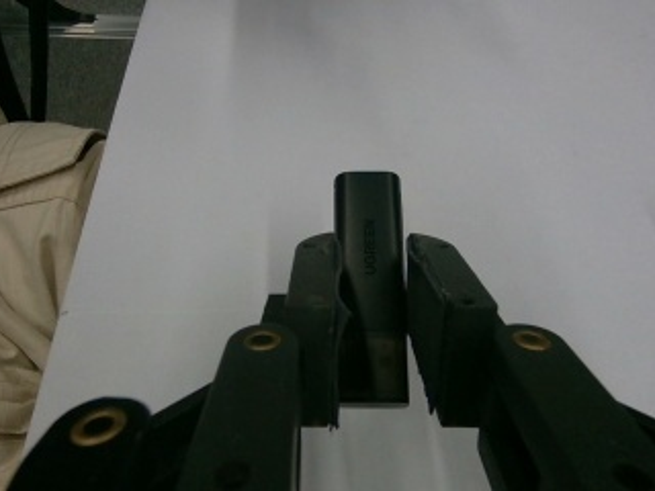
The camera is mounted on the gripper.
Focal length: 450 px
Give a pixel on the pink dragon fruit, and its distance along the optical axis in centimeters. I can't see the pink dragon fruit here.
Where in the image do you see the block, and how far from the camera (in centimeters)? <371, 254>, 9.3 centimetres
